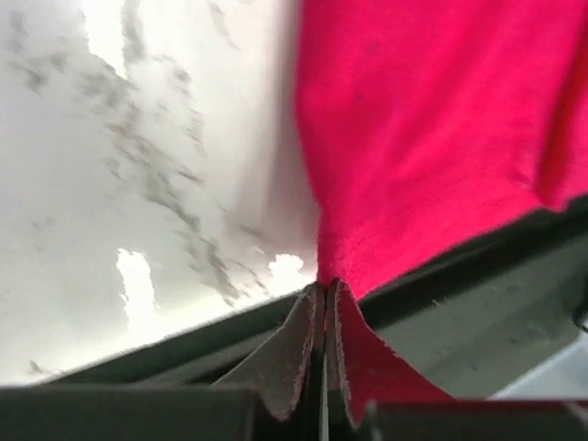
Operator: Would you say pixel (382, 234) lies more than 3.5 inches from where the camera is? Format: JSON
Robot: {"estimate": true}
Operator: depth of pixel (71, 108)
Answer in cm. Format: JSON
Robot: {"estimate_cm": 10.7}
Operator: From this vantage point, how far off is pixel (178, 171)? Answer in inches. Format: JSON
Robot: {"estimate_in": 5.0}
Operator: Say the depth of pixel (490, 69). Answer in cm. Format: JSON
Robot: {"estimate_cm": 16.4}
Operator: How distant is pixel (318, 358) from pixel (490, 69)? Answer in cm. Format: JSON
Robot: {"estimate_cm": 11.7}
